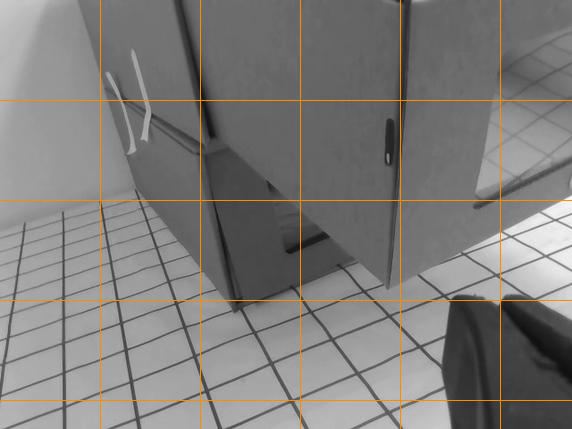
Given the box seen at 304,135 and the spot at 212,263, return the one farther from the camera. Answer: the spot at 212,263
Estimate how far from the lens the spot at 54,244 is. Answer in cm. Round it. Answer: 63 cm
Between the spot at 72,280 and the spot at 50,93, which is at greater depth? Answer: the spot at 50,93
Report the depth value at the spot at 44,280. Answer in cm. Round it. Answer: 55 cm
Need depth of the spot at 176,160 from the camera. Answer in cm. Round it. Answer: 45 cm
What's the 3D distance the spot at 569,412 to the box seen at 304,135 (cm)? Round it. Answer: 21 cm
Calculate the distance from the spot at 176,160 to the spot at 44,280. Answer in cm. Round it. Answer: 22 cm
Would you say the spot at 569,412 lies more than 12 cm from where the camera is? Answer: no
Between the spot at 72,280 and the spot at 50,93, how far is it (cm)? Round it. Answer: 24 cm
